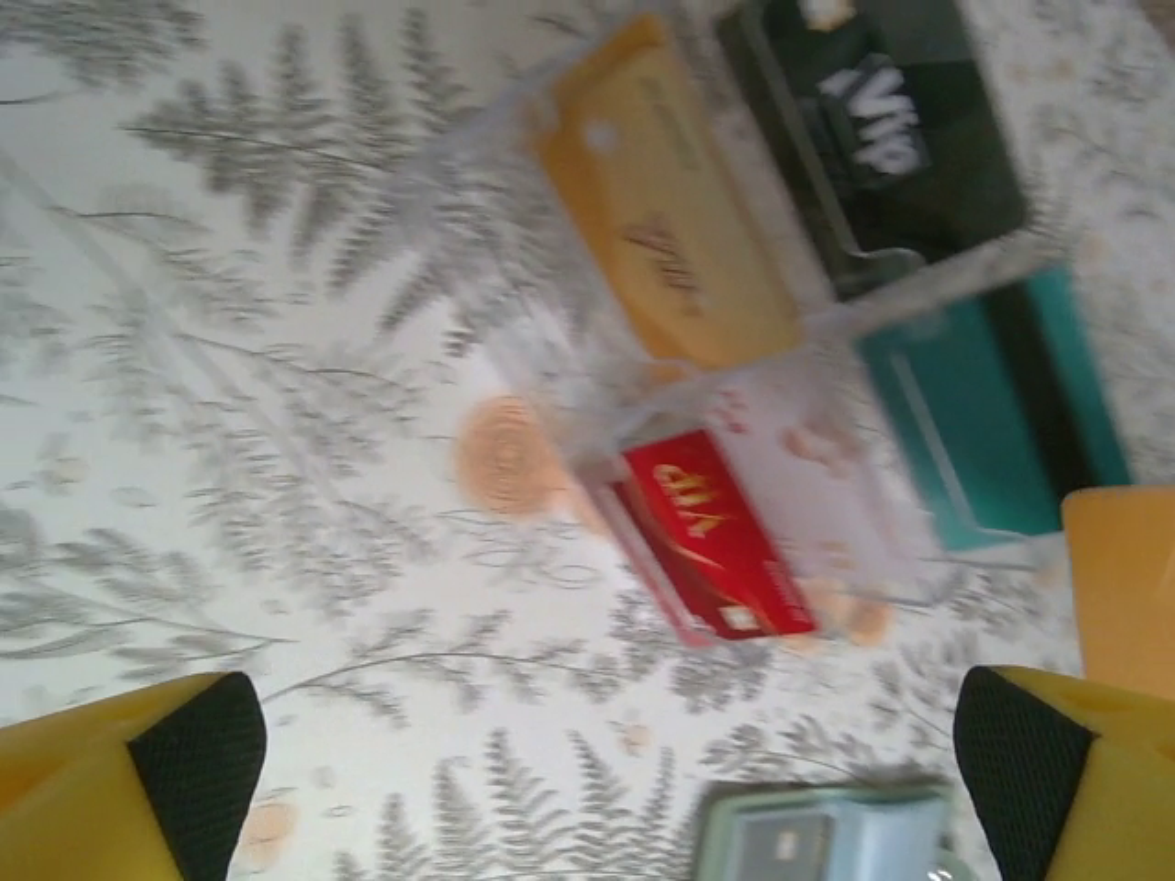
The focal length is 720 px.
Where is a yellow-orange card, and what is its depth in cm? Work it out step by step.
Location: (671, 202)
Edge pixels: (587, 55), (728, 366)
Apparent size = sqrt((728 - 587)^2 + (366 - 55)^2) = 341 px
True size ≈ 9.2 cm
Depth = focal length * true size / apparent size = 720 * 9.2 / 341 = 19.4 cm
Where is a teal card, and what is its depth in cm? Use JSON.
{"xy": [992, 404], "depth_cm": 21.1}
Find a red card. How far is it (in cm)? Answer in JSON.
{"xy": [716, 542], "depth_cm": 23.8}
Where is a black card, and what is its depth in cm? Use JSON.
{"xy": [882, 129], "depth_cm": 18.7}
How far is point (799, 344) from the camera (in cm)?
20.0
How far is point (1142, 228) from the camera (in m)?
0.427
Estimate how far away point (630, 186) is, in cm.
19.6
